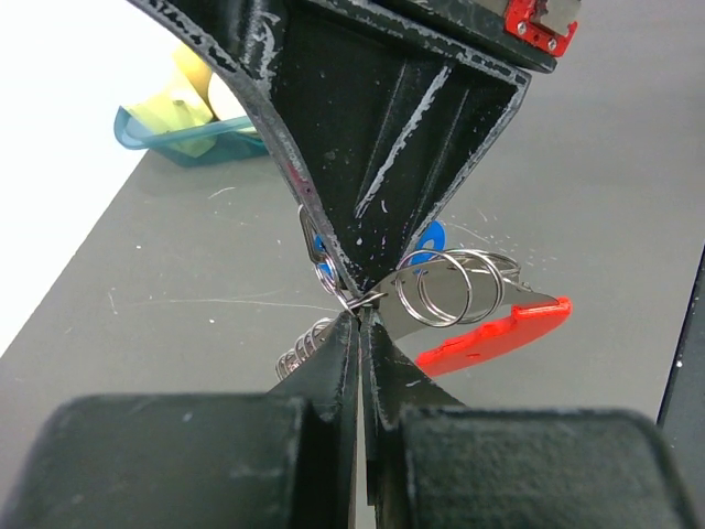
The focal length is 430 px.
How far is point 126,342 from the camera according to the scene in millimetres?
504

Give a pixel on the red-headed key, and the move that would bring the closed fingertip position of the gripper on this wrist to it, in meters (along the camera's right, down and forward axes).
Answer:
[494, 336], offset (0.051, 0.008, 0.015)

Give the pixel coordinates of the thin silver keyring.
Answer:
(343, 300)

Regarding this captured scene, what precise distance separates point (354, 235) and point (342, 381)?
4.9 centimetres

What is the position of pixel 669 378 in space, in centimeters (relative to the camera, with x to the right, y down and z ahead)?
(21.8, 8.0, 29.8)

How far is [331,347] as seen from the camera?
0.107 m

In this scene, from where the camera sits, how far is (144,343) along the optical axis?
0.493 meters

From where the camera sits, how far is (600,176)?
38.0 centimetres

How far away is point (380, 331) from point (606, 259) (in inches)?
11.85

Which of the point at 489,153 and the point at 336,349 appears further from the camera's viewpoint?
the point at 489,153

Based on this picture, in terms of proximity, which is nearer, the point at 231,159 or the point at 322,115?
the point at 322,115

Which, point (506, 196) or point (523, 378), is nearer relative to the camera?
point (523, 378)

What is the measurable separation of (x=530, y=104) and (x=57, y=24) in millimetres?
599

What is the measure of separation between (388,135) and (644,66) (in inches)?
17.24

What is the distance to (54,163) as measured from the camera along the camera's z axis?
0.593 metres

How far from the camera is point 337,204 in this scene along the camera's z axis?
0.115 meters

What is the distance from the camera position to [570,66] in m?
0.446

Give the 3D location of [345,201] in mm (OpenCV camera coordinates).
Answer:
(-3, -17, 116)

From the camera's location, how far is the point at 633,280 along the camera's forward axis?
33.4 cm
